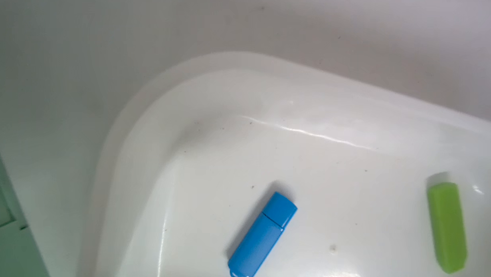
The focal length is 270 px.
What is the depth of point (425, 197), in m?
0.181
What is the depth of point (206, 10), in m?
0.146
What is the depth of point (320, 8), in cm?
15.6
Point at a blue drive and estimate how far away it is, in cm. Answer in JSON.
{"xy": [264, 233], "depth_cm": 15.8}
